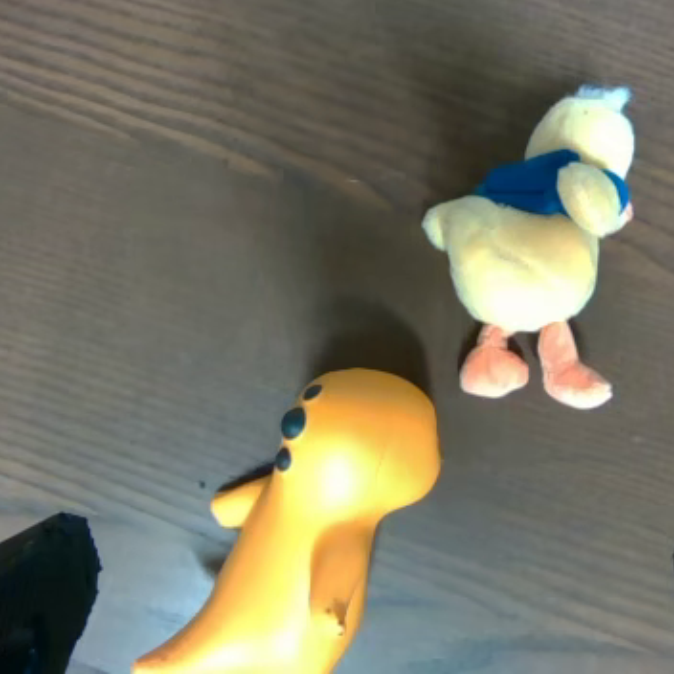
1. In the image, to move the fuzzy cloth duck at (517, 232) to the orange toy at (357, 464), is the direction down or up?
Down.
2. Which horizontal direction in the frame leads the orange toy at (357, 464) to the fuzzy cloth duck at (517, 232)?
Right.
